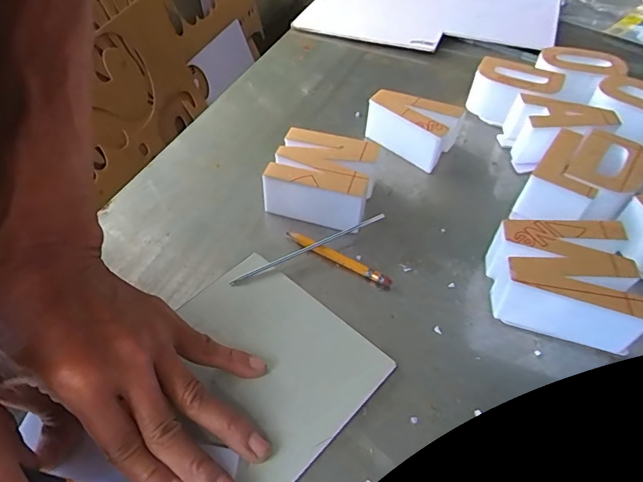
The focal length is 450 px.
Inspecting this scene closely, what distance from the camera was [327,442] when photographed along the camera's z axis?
266 millimetres

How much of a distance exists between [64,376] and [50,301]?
42mm

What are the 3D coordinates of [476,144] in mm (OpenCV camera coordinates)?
(161, -100, 484)

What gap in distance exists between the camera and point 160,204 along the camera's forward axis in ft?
1.297

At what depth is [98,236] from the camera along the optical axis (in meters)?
0.267

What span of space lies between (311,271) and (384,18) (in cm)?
102.9

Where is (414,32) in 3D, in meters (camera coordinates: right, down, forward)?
(0.214, -0.485, 1.066)

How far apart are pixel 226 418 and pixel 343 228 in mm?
180

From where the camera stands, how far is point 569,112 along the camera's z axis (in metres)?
0.440

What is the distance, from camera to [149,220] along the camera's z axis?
1.242ft

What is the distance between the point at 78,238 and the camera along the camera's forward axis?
0.833 ft

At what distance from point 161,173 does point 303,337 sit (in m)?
0.221

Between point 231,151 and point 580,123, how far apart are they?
329 mm

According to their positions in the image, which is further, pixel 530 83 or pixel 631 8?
pixel 631 8

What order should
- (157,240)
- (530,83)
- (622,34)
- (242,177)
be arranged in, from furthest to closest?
(622,34) → (530,83) → (242,177) → (157,240)

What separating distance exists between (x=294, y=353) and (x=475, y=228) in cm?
19.4

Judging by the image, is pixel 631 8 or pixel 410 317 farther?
pixel 631 8

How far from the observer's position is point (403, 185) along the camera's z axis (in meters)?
0.426

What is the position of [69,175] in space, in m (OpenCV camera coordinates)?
(-0.149, -0.039, 0.254)

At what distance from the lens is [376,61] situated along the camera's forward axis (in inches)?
23.32

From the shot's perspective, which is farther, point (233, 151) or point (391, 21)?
point (391, 21)

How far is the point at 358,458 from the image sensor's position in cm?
26.4

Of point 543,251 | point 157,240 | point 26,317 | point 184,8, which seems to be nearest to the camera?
point 26,317
